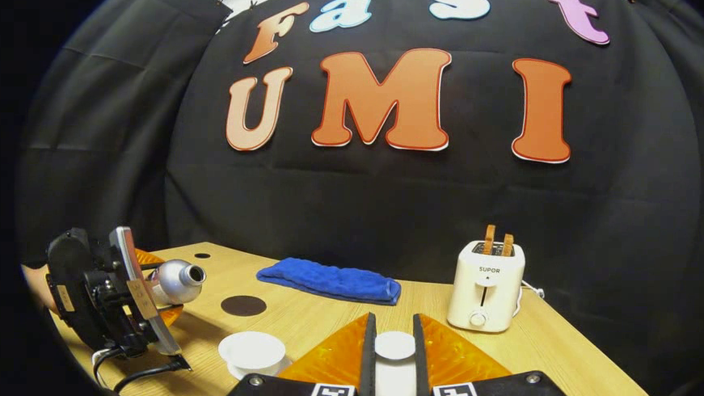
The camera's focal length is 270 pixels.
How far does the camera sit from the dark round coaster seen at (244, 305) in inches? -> 18.5 inches
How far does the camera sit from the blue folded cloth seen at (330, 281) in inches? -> 23.5 inches
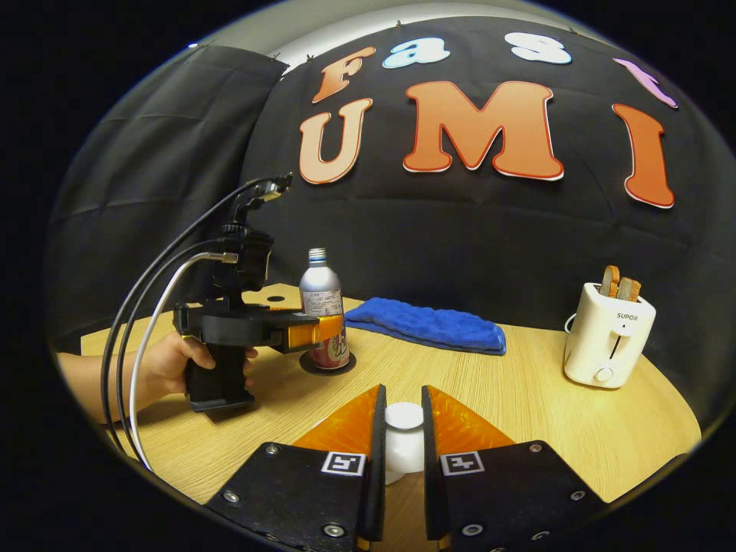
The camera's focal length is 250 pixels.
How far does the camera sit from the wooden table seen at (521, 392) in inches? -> 10.8 inches
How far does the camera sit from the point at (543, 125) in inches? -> 12.6 inches
